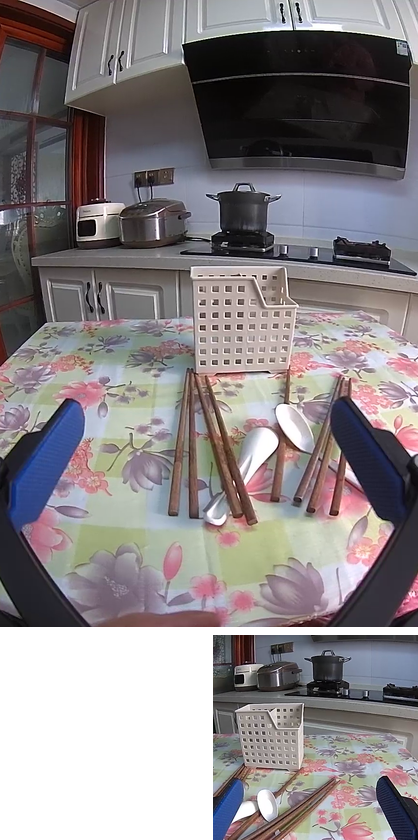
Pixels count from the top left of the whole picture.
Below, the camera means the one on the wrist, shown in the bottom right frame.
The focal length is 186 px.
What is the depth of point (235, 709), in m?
1.232
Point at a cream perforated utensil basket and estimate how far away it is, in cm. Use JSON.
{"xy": [272, 737], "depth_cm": 40.8}
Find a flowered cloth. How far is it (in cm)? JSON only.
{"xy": [369, 761], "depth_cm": 47.6}
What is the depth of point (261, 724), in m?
0.402
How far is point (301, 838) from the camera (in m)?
0.245
